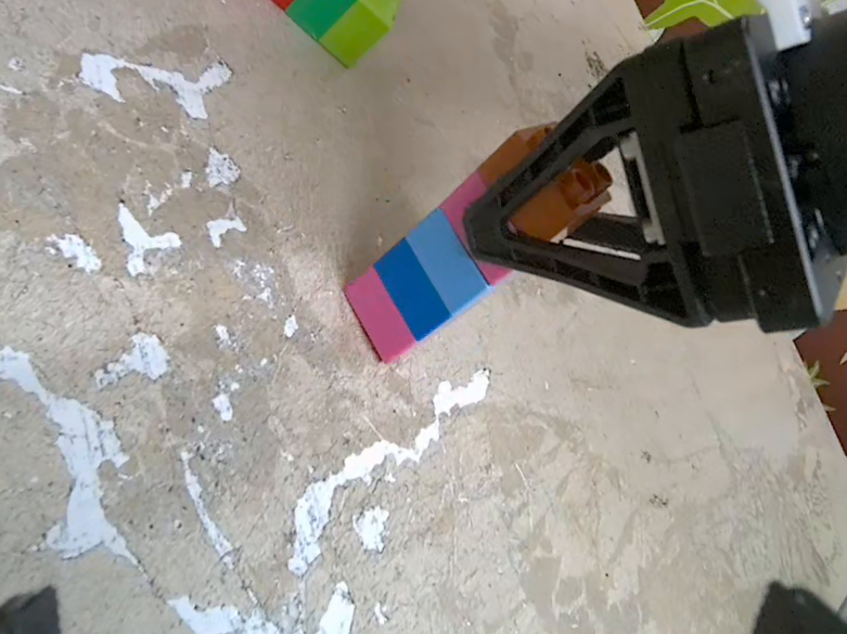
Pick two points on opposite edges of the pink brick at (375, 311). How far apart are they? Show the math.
Real size ≈ 3.2 cm
Endpoints: (358, 279), (401, 356)
Size in pixels = √((401 − 358)² + (356 − 279)²) = 88 px
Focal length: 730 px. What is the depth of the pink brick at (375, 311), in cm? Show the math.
Depth = focal length × real size / size in pixels = 730 × 3.2 / 88 = 26.5 cm
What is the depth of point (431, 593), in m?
0.251
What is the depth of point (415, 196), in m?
0.338
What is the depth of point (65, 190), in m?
0.217
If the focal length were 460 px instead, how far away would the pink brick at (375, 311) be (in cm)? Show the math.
Depth = focal length × real size / size in pixels = 460 × 3.2 / 88 = 16.7 cm
